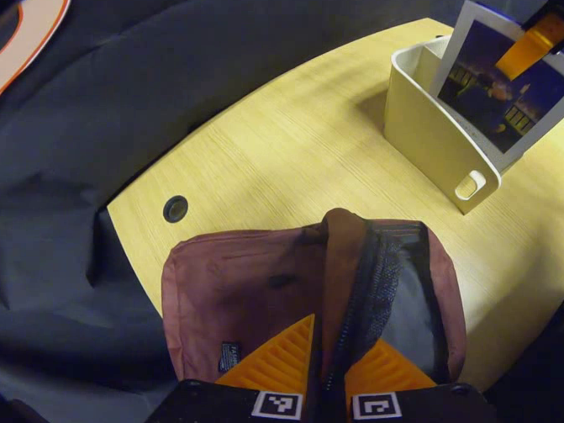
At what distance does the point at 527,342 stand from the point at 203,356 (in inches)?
20.82

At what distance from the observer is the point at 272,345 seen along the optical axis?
109 millimetres

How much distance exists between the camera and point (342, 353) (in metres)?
0.099

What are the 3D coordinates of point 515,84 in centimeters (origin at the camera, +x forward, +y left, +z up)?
(17.6, -24.5, 16.1)

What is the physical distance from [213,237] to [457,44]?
0.424 m

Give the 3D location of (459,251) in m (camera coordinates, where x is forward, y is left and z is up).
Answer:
(0.357, -0.279, -0.073)

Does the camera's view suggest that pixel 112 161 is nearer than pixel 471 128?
No

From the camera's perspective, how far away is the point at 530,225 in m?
0.335

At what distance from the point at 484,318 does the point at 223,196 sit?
1.664 feet

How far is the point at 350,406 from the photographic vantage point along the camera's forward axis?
0.061 m

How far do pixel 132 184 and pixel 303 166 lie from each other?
37.9cm

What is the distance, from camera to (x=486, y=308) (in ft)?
1.027

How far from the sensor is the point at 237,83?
0.474m

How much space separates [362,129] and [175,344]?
508 mm

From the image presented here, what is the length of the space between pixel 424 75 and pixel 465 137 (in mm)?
161

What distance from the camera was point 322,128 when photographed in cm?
48.4

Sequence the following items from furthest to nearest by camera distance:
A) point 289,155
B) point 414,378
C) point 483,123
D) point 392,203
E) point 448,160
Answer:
point 289,155 > point 392,203 > point 448,160 > point 483,123 > point 414,378

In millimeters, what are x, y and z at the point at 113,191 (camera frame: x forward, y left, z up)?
(501, 369, 50)

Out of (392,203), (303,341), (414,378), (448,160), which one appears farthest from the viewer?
(392,203)

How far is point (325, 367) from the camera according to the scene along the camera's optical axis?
0.092 metres

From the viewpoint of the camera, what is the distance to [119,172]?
470mm

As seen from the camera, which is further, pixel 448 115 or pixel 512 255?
pixel 512 255
